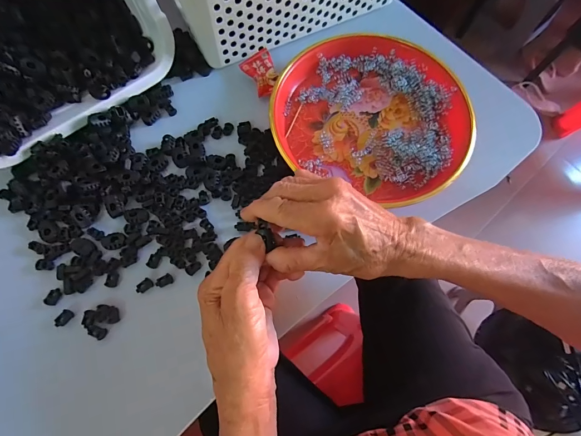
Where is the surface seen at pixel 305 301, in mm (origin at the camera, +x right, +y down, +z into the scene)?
(15, 82, 309)

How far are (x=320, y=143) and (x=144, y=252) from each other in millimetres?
219

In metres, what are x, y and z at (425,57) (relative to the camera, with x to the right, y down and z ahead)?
(0.161, -0.192, 0.374)

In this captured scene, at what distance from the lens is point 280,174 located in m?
0.34

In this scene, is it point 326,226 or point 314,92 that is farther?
point 314,92

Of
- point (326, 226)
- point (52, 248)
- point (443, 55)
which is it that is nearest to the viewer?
point (326, 226)

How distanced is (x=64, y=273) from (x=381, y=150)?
0.34 metres

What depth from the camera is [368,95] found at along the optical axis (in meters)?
0.38

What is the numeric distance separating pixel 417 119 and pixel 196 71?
275 mm

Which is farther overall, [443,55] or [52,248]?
[443,55]

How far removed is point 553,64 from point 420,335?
1.57 meters

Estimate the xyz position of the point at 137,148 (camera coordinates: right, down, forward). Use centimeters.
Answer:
(-16.9, -7.7, 34.7)

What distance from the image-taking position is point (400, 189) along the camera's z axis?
0.34 metres

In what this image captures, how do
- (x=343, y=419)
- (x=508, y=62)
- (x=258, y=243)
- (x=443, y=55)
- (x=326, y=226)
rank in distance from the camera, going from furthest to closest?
1. (x=508, y=62)
2. (x=343, y=419)
3. (x=443, y=55)
4. (x=258, y=243)
5. (x=326, y=226)

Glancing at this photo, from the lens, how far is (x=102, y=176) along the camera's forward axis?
12.79 inches

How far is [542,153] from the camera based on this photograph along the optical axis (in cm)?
130.9

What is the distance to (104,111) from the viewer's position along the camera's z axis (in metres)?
0.34

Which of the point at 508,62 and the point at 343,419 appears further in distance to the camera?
the point at 508,62

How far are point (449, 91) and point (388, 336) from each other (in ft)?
1.15

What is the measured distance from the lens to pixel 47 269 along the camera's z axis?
0.976 ft

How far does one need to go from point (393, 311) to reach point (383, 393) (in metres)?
0.12

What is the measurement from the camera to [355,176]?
1.138 feet

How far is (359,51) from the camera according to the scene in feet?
1.27
